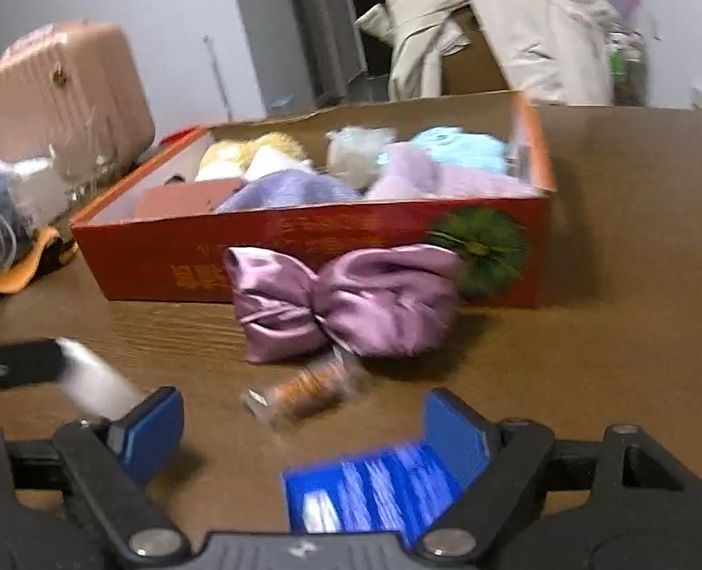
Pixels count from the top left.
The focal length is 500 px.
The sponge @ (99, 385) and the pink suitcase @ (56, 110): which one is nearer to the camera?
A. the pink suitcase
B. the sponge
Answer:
B.
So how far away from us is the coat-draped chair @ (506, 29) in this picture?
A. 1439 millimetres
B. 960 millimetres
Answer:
B.
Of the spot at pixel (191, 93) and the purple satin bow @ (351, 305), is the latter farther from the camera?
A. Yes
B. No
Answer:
B.
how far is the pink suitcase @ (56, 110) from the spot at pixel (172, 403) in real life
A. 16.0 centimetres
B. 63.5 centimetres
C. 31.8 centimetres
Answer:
B.
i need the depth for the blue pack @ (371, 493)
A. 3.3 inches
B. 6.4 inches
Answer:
B.
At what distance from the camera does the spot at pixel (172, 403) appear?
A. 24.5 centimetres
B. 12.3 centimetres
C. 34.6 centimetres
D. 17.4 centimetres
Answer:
B.
